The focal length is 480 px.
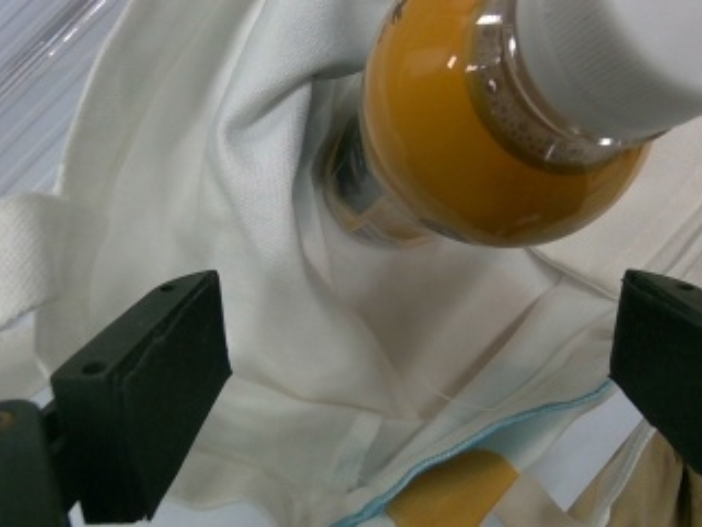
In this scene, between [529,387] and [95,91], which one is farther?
[529,387]

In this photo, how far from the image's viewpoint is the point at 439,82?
82 mm

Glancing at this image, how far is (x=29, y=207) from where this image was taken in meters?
0.102

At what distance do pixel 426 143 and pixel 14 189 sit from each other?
0.594ft

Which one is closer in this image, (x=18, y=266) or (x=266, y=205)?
(x=18, y=266)

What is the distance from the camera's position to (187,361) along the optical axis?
82 millimetres

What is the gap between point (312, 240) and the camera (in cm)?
18.7

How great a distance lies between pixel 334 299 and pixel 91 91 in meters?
0.085

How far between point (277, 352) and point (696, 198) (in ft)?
0.573

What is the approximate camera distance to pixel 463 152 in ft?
0.279

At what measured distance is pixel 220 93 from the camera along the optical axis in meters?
0.162

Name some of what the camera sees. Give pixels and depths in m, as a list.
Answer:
- bottle [501, 143]: 0.081 m

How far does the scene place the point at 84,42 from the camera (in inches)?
7.65

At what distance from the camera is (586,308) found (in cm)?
18.9

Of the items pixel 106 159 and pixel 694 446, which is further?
pixel 106 159

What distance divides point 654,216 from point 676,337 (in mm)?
143

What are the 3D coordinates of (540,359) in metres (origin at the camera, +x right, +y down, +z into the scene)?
(0.068, 0.034, 0.168)

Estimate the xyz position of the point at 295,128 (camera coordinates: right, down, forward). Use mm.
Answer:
(-15, -38, 135)
